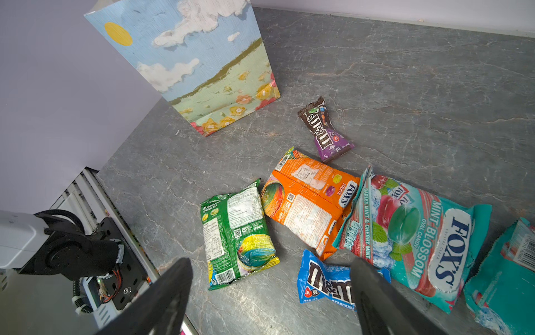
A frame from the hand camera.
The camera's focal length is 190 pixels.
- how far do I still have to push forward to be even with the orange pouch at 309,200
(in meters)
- 0.18 m
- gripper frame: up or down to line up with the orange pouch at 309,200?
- down
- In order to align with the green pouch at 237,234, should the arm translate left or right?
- left
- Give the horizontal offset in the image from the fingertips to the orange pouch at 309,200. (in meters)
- right by 0.06 m
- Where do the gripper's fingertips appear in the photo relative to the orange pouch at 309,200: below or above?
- below
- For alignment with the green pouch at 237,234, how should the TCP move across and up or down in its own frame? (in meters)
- left by 0.05 m, down by 0.15 m
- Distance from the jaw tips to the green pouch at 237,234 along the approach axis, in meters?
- 0.16 m
